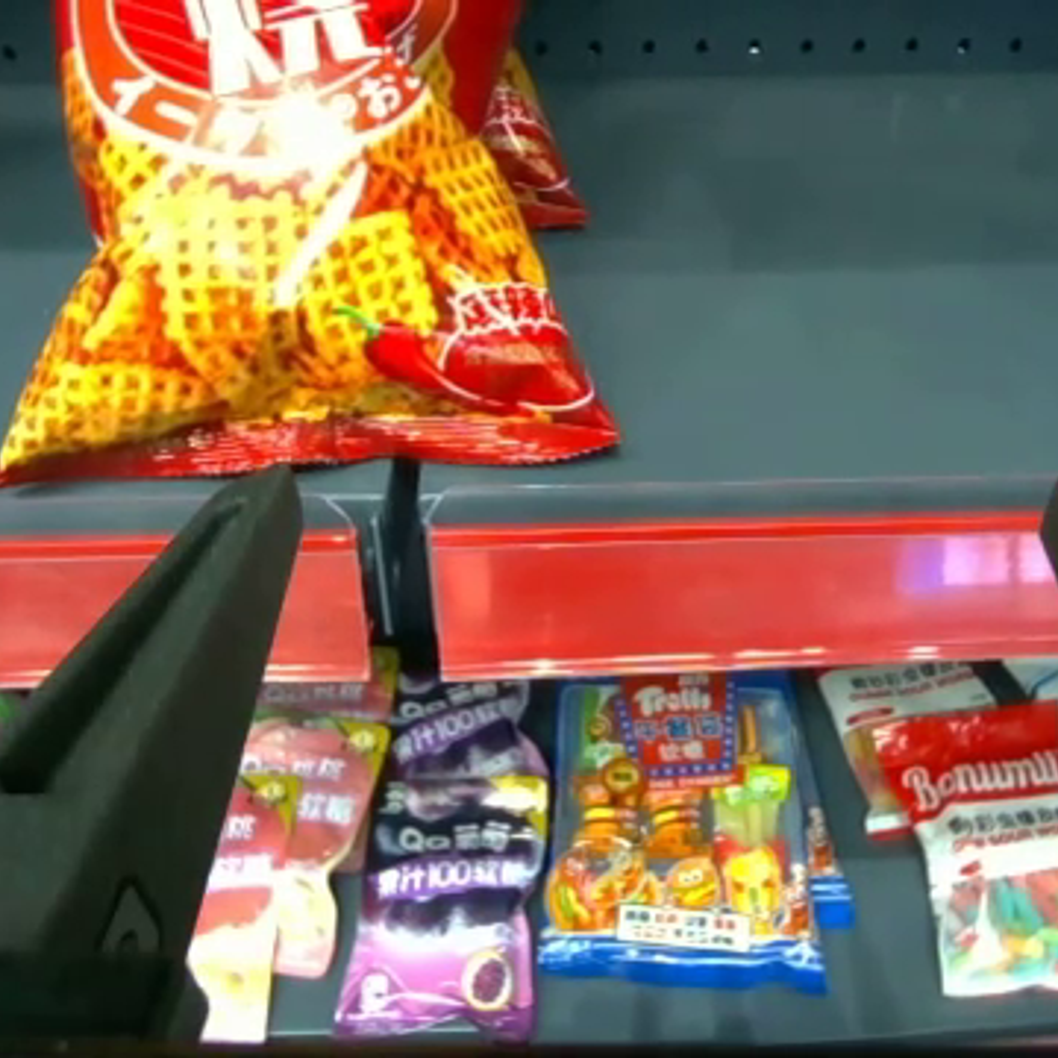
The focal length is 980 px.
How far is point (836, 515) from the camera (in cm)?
21.6
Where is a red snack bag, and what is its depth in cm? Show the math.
Position in the image: (1030, 936)
Endpoints: (971, 715), (1048, 987)
Apparent size = sqrt((1048 - 971)**2 + (987 - 715)**2) = 283 px
True size ~ 13.9 cm
Distance = focal length * true size / apparent size = 980 * 13.9 / 283 = 48.1 cm
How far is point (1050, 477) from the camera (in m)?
0.221
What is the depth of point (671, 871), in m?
0.493
